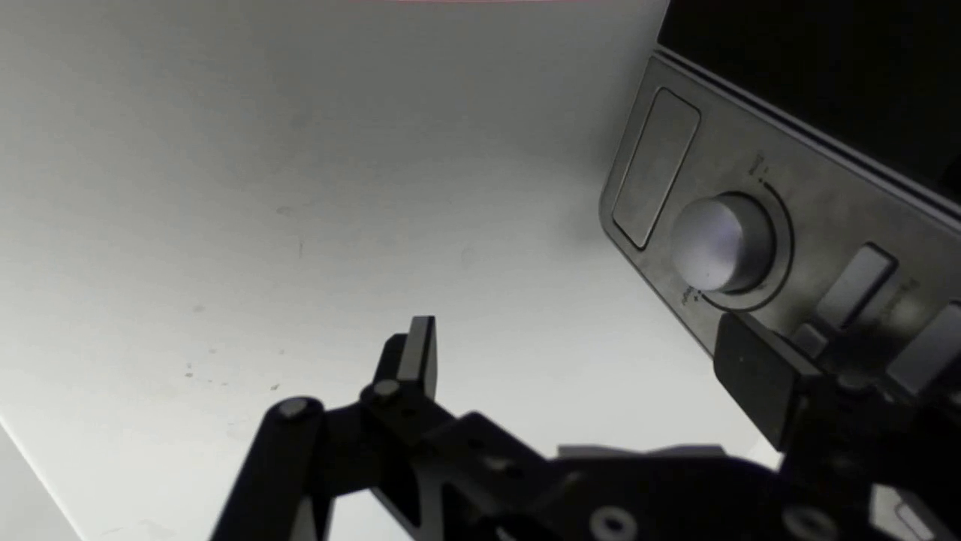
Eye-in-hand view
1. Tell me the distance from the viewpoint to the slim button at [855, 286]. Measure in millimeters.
roughly 131 millimeters
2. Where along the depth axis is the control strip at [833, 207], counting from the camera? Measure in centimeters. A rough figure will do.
roughly 14 centimeters
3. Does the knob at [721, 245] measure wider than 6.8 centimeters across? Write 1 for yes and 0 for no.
0
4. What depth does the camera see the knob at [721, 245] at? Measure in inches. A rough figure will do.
roughly 6 inches
